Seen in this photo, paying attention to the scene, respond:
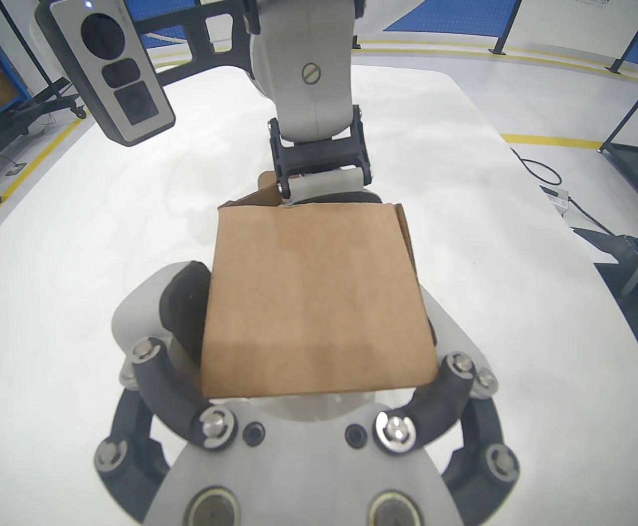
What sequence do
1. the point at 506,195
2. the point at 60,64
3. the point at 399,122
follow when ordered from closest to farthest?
the point at 60,64, the point at 506,195, the point at 399,122

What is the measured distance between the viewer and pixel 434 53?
219.6 centimetres

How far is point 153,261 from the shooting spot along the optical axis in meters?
0.20

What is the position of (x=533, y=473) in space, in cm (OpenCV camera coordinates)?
(12.8, 11.6, 11.7)

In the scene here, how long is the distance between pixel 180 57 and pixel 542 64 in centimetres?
364.5

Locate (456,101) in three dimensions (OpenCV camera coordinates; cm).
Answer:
(25.1, -27.4, 37.5)

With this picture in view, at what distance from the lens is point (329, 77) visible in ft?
0.34

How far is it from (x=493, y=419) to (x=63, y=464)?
0.21 meters

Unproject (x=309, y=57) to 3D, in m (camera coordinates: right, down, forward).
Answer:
(0.002, -0.090, 0.097)

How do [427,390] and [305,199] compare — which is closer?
[427,390]

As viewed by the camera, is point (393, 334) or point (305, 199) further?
point (305, 199)

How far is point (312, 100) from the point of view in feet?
0.36

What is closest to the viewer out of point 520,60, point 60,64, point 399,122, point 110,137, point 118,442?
point 118,442

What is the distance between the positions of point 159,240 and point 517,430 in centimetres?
29.6

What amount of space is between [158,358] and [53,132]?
2693mm

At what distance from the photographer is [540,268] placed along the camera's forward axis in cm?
19.4

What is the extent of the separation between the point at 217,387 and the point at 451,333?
8.7cm

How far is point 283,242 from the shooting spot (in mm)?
100

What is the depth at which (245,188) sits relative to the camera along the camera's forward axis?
0.824 feet

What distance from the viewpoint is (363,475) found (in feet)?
0.17

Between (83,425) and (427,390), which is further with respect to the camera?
(83,425)

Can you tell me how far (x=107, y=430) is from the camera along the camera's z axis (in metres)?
0.13

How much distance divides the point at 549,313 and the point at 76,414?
0.34 meters
